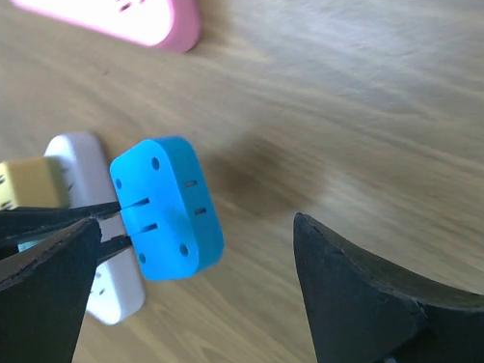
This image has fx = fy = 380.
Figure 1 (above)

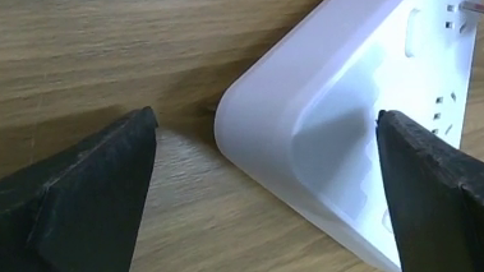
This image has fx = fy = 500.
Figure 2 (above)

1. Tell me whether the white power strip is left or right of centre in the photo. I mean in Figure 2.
right
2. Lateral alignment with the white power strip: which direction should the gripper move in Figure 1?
left
